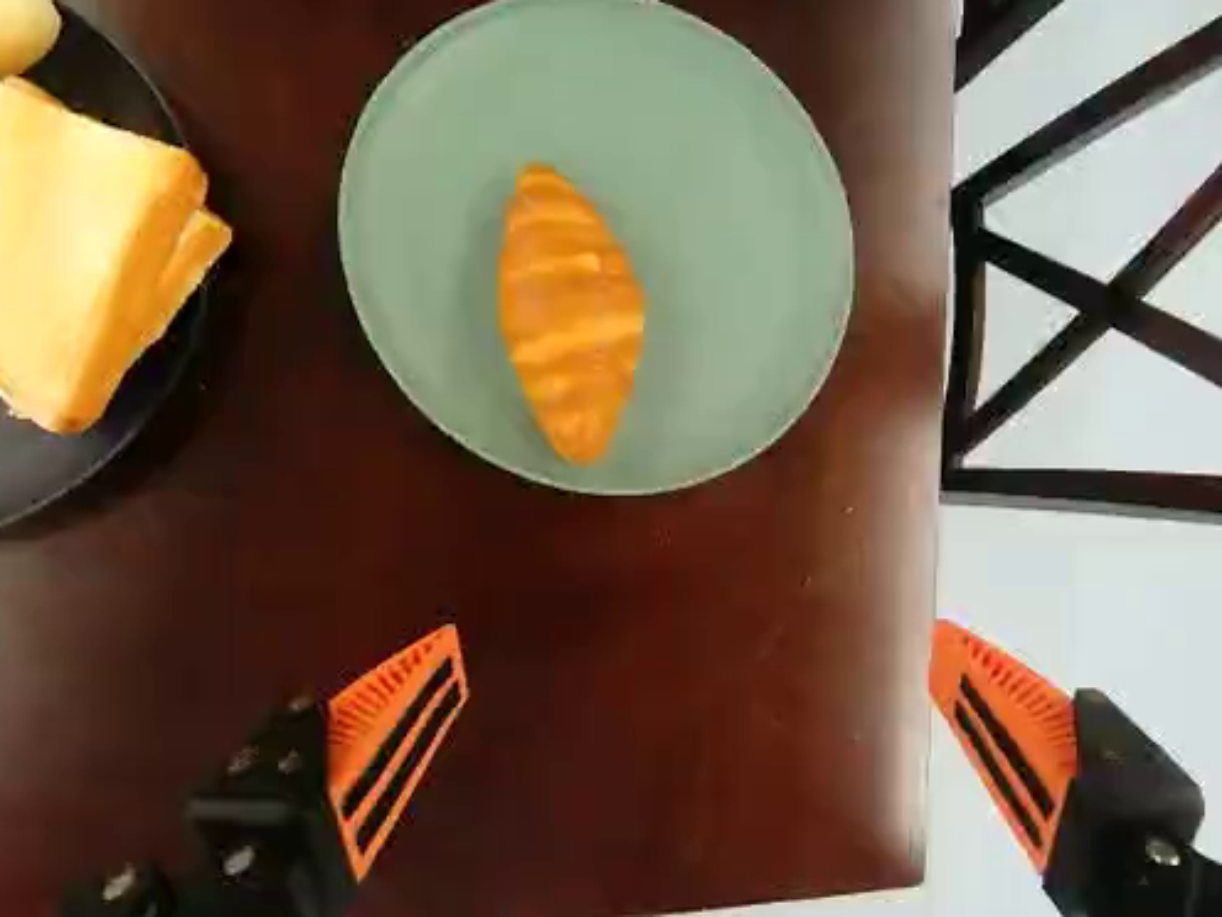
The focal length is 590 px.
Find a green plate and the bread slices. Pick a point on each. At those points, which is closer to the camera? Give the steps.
Green plate: pixel (735, 370), depth ≈ 31.6 cm
Bread slices: pixel (38, 252), depth ≈ 21.3 cm
Compare the depths: 21.3 < 31.6
Answer: bread slices
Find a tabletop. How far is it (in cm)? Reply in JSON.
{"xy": [651, 794], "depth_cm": 30.9}
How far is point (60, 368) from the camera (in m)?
0.216
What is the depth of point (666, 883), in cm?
31.0
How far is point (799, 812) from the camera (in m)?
0.327
